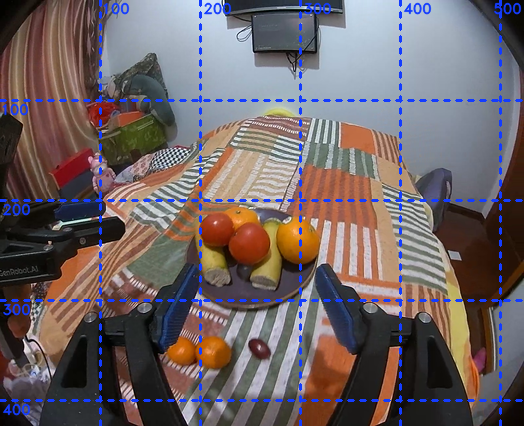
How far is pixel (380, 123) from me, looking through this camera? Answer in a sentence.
That's 104.0 cm.
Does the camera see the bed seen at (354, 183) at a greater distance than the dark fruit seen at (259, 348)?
yep
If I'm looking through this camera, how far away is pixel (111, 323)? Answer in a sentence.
Pixel (111, 323) sits about 6.2 cm away.
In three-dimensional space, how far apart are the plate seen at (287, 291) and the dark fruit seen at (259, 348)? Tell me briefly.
About 7.9 cm.
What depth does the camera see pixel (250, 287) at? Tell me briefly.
About 25.7 cm from the camera.
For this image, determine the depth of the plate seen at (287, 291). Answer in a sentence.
I'd estimate 23.3 cm.
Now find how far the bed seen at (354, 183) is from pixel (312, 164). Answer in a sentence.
It's about 11.5 cm.
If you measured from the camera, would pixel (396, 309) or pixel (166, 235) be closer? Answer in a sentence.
Pixel (396, 309) is closer.
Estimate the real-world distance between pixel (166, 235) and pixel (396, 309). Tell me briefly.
Roughly 38.8 cm in a straight line.
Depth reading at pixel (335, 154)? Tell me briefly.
Estimated at 50.4 cm.
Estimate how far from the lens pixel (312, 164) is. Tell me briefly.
About 47.7 cm from the camera.
